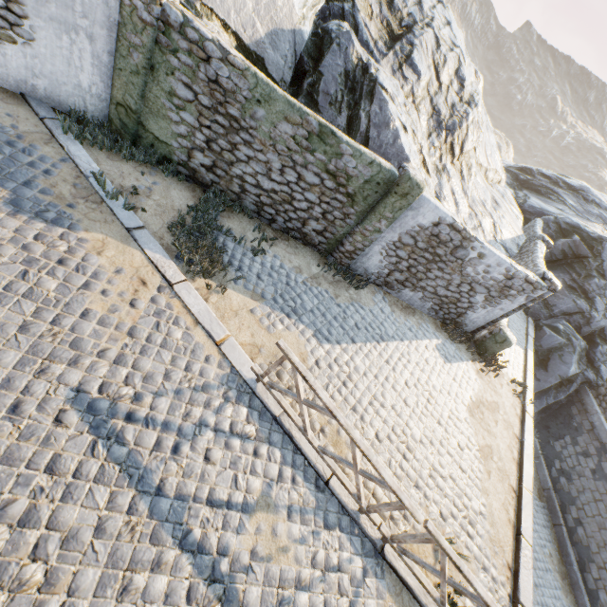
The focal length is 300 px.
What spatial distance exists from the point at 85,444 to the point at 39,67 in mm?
7340

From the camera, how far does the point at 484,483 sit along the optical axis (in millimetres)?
7516

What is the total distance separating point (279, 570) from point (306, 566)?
1.51ft

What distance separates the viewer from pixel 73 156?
6184 mm

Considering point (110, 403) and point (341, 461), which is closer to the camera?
point (110, 403)

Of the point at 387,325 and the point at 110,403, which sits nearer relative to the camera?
the point at 110,403

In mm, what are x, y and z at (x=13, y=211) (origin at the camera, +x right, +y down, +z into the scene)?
(-4792, -1529, 5020)

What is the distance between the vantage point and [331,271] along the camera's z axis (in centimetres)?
897

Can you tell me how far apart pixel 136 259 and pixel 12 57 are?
15.4ft

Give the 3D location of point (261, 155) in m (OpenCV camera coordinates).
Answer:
(-1.00, -3.50, 7.16)

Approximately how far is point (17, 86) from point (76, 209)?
10.8ft

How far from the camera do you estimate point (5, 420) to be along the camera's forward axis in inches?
143

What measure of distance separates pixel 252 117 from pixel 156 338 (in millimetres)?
5051

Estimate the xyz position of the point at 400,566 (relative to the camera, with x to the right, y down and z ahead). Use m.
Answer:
(1.66, 4.50, 5.18)

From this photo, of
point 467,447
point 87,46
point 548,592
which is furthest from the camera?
point 548,592

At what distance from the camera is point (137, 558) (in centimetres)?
360

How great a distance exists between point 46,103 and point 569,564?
22723 millimetres

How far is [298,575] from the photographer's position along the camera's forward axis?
14.3ft

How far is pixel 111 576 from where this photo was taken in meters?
3.41

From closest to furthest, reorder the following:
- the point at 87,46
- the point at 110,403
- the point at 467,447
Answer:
the point at 110,403
the point at 87,46
the point at 467,447

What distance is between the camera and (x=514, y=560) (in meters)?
6.68

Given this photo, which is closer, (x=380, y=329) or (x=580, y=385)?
(x=380, y=329)

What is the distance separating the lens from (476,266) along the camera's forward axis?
898 cm
